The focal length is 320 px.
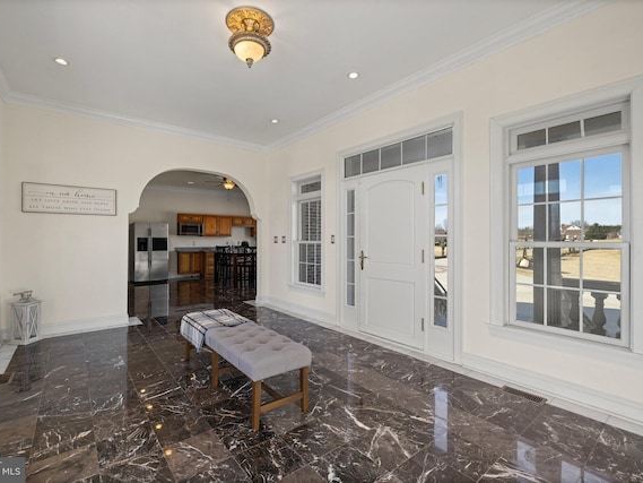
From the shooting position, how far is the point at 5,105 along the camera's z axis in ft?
12.4

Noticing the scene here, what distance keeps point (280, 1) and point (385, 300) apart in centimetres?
322

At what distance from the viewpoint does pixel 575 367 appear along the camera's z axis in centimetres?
258

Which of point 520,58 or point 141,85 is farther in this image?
point 141,85

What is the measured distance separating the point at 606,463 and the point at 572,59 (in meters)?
2.79

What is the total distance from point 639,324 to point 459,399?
1330mm

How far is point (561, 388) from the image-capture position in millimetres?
2630

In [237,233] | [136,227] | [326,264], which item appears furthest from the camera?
[237,233]

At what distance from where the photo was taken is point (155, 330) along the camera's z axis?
14.2ft

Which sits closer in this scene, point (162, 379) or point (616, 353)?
point (616, 353)

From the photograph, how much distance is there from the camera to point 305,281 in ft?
18.3

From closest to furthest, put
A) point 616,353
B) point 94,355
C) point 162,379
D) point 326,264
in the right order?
point 616,353 < point 162,379 < point 94,355 < point 326,264

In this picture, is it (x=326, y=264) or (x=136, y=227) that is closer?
(x=326, y=264)

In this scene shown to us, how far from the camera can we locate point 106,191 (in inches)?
177

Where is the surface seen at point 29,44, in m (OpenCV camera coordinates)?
(-2.73, -1.84, 2.87)

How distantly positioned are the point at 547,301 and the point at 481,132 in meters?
1.63

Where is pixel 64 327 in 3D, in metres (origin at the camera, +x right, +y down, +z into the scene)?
(-3.44, 1.15, 4.13)

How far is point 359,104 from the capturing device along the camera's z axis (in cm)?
424

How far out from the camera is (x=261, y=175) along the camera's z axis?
6.20 m

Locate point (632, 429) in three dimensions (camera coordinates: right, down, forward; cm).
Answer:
(207, 125, 222)

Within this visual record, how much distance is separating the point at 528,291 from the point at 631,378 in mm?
865

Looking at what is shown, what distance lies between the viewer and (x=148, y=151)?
4.85 meters

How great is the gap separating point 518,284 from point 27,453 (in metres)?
3.83
